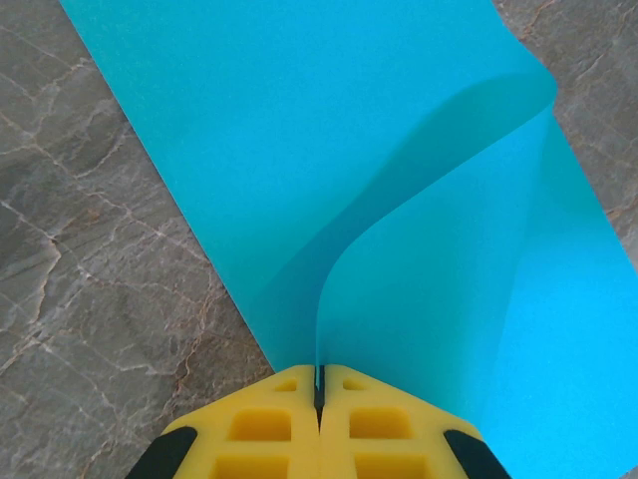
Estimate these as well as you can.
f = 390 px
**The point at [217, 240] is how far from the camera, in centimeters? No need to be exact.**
Depth: 9 centimeters.

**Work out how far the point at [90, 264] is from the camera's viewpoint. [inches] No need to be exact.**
4 inches.

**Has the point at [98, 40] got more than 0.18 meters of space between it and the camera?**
no

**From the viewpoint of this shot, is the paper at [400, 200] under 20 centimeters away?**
yes

